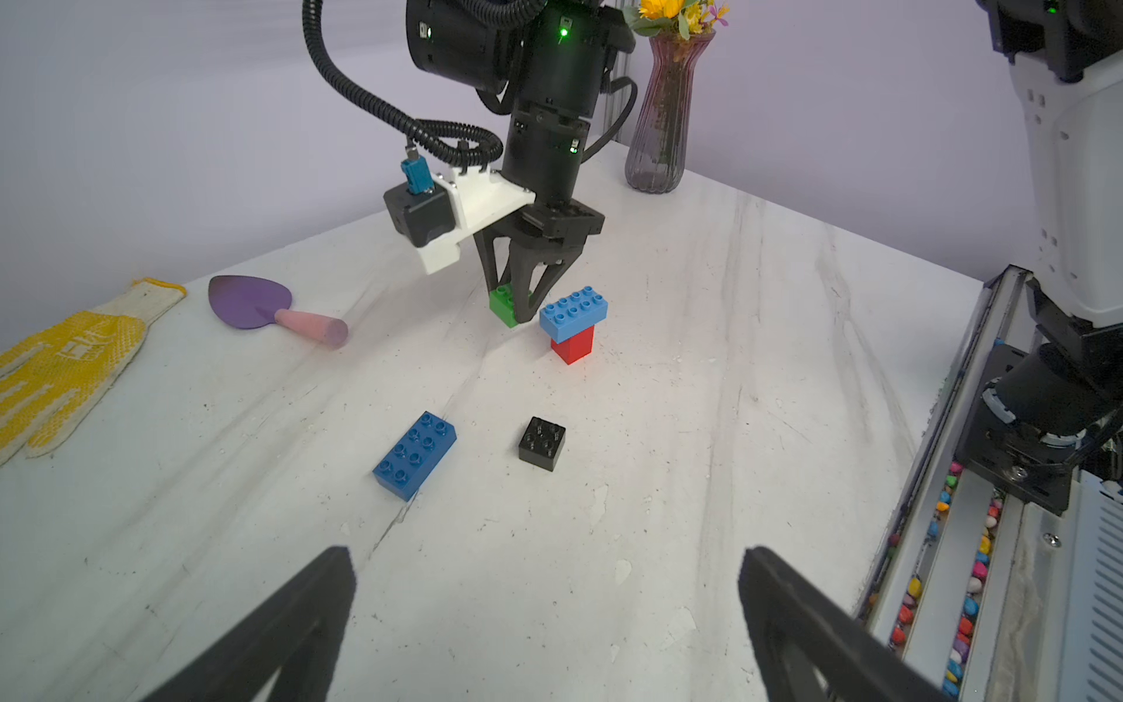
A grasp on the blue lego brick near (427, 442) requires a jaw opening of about 3 centimeters.
